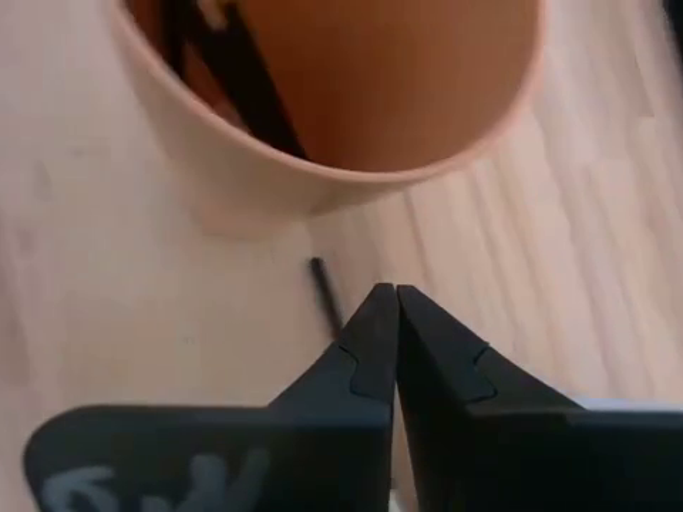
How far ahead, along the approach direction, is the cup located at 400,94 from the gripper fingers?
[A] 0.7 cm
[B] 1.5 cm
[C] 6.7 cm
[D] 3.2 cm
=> D
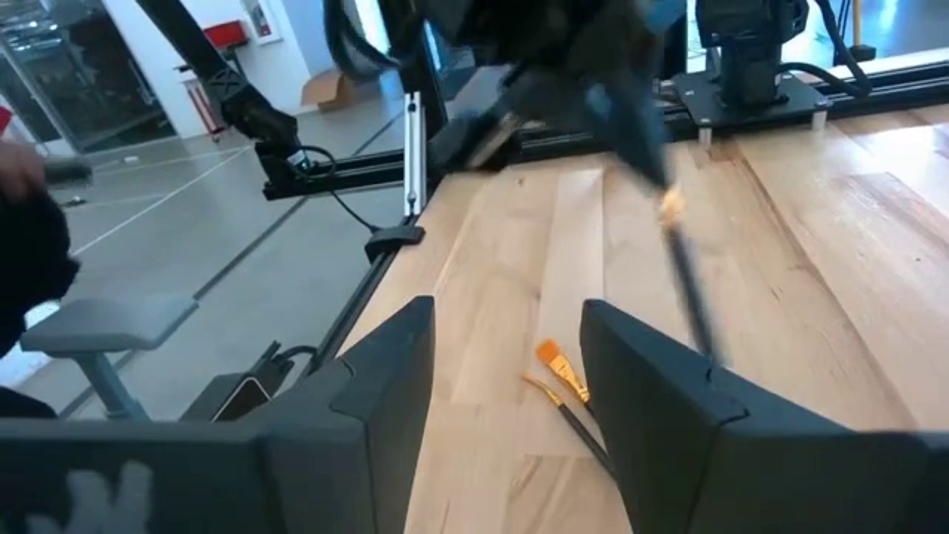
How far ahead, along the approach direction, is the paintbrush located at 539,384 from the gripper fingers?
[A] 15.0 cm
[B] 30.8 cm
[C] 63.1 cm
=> A
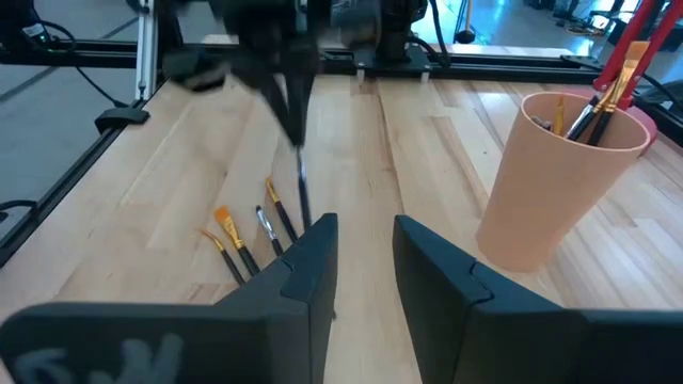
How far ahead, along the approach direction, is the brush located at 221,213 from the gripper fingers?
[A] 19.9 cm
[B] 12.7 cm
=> A
